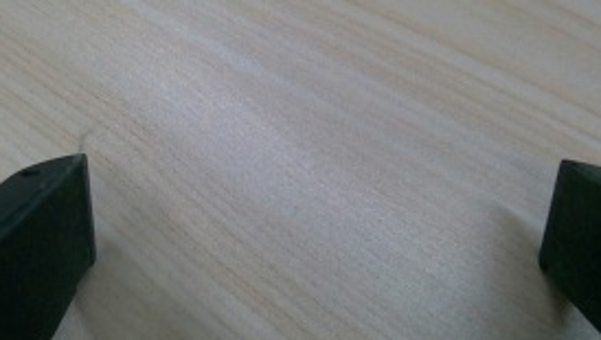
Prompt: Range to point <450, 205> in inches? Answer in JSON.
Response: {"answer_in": 4.2}

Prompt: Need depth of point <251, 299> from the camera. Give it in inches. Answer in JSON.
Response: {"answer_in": 3.7}

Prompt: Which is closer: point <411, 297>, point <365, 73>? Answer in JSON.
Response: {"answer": "point <411, 297>"}

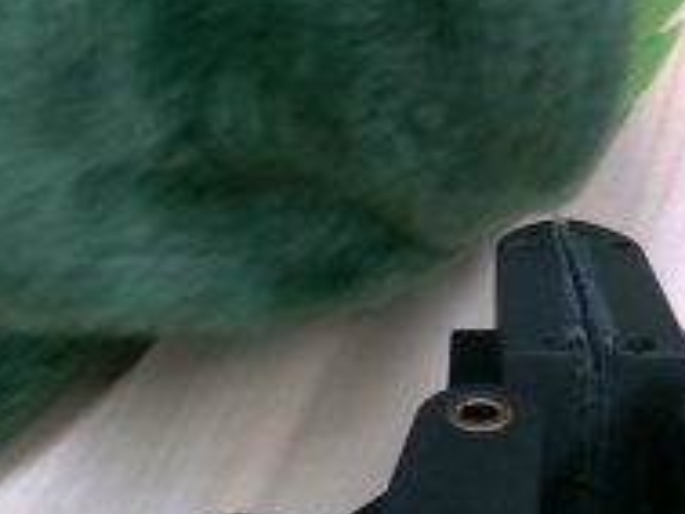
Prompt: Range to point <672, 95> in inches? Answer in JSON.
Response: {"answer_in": 6.3}

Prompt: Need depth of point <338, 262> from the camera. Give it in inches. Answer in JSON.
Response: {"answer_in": 4.8}

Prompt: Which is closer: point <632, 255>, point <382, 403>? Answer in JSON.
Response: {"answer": "point <632, 255>"}

